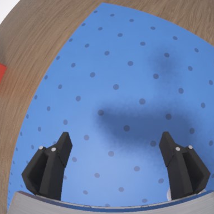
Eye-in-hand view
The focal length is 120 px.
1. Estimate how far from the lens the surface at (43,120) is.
25.6 centimeters from the camera.
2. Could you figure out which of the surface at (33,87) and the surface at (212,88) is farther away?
The surface at (33,87) is farther.
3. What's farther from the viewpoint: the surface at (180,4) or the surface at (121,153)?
Farther: the surface at (180,4)
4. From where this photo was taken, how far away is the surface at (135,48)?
22.7 centimeters, roughly.
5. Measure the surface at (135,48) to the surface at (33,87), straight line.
roughly 127.2 centimeters
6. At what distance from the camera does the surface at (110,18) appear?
The camera is 25.1 centimeters from the surface at (110,18).
